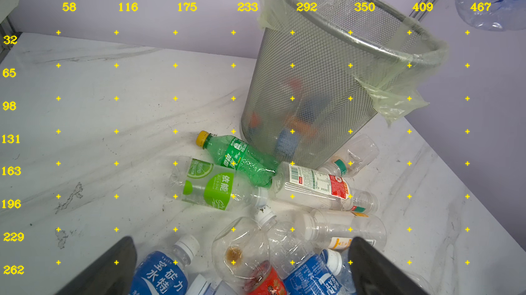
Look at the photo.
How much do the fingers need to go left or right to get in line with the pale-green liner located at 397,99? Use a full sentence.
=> Laterally, the pale-green liner located at 397,99 lies away from the gripper tips by 20.3 centimetres to the right.
